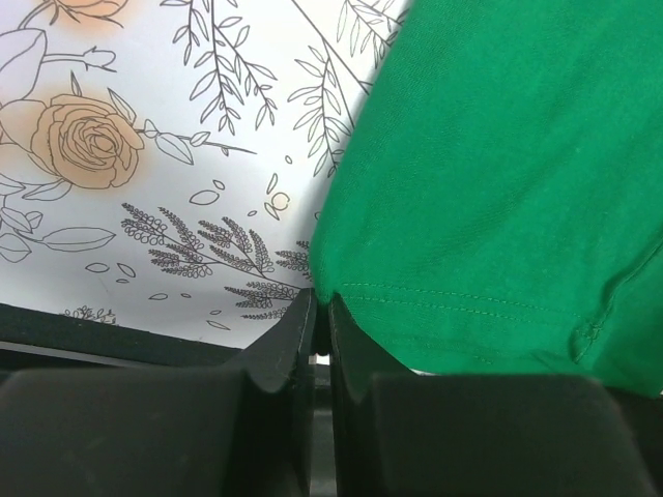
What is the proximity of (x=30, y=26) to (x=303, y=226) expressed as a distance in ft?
0.289

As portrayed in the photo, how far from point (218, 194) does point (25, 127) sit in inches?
2.08

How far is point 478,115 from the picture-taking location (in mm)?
129

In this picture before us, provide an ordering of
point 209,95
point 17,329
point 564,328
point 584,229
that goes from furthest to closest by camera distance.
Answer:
point 564,328, point 584,229, point 17,329, point 209,95

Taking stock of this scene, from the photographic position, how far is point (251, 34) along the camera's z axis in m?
0.107

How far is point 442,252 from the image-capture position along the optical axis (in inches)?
5.90

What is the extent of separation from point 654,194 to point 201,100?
0.171m

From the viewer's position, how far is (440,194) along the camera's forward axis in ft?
0.455

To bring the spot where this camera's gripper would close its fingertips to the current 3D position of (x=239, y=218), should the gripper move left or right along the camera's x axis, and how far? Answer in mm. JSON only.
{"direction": "left", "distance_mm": 26}

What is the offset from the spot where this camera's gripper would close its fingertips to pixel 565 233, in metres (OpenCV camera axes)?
(0.097, -0.025, 0.010)

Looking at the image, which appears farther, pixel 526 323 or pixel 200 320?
pixel 526 323

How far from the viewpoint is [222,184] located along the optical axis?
0.410 ft

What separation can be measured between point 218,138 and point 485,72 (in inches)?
3.26

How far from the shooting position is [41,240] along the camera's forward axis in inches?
4.82

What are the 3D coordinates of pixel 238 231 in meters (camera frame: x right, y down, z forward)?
(-0.028, -0.007, 0.134)

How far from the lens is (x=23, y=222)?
11.9cm

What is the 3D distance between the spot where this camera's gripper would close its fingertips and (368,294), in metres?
0.018

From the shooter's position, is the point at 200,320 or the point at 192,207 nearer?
the point at 192,207

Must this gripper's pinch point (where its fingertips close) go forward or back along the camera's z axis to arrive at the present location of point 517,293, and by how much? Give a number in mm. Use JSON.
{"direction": "forward", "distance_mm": 19}

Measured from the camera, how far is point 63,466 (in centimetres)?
2.9

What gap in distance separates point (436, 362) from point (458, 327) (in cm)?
2.0

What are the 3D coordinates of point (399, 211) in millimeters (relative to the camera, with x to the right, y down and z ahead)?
(26, -14, 138)

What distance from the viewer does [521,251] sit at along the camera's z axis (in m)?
0.159

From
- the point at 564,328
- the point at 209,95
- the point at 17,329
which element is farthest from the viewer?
the point at 564,328

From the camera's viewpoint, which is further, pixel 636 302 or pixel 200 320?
pixel 636 302

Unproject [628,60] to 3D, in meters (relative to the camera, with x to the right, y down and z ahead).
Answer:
(0.099, -0.062, 0.130)
